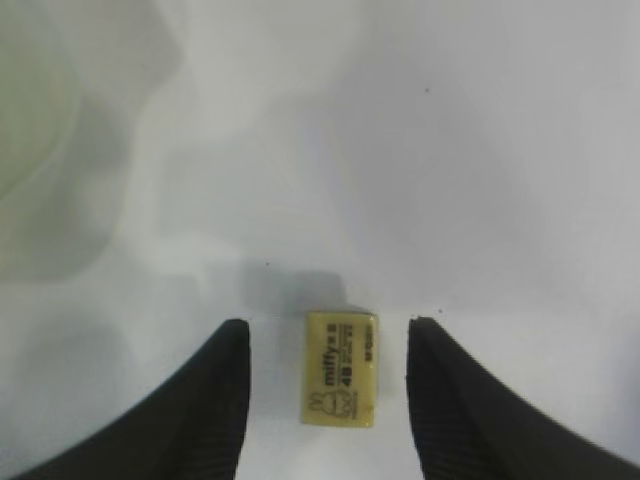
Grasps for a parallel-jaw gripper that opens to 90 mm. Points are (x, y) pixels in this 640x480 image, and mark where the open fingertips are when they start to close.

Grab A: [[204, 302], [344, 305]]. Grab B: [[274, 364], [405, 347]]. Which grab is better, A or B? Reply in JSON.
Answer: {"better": "B", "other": "finger_hits_object"}

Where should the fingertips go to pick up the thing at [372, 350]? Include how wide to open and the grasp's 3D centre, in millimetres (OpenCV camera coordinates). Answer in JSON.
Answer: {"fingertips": [[270, 360], [411, 364]], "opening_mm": 44, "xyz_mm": [6, 43, 152]}

